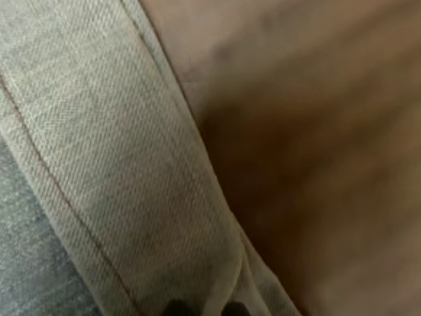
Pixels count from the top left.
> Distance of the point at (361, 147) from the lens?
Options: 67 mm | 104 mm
104 mm
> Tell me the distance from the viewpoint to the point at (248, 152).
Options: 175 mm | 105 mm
105 mm
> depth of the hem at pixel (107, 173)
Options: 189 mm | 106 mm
106 mm
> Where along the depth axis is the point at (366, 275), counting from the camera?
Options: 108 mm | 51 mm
108 mm
